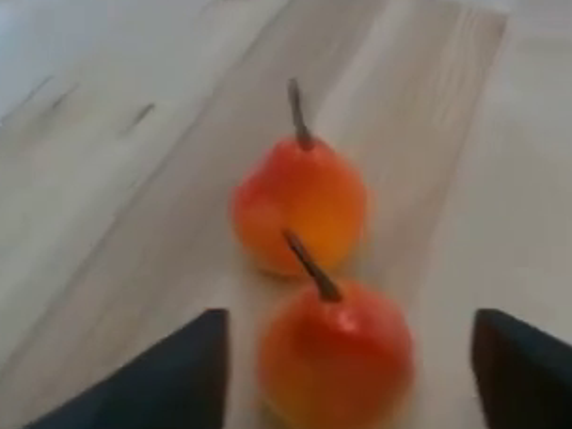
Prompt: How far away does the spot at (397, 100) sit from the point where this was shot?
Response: Its depth is about 194 mm.

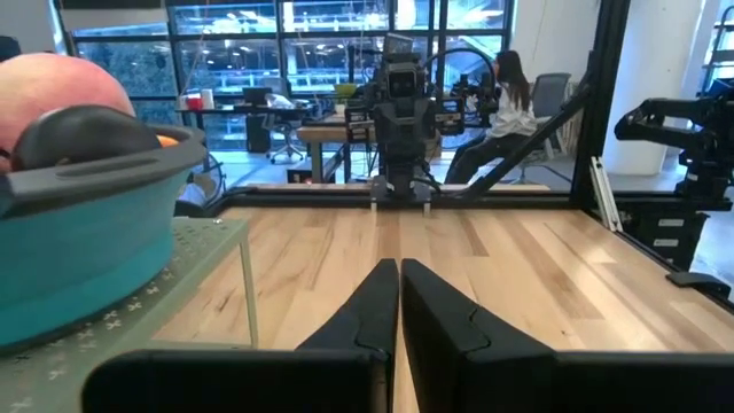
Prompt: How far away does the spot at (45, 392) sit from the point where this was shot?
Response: Its depth is about 146 mm.

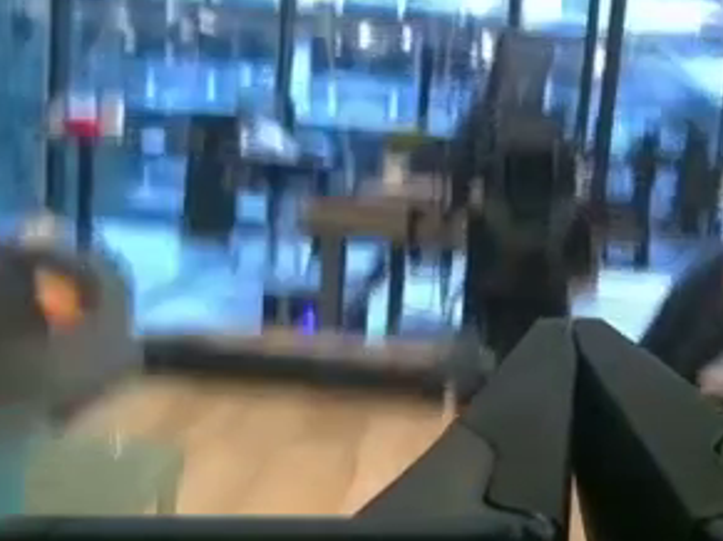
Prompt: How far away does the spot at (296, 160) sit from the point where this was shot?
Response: Its depth is about 3866 mm.

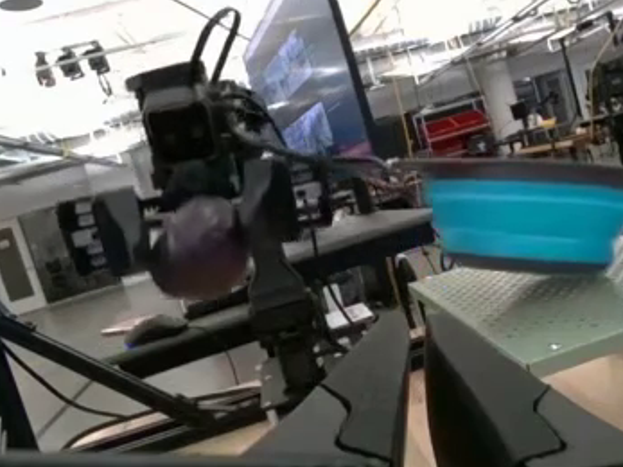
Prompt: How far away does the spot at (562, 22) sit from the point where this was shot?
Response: Its depth is about 4430 mm.

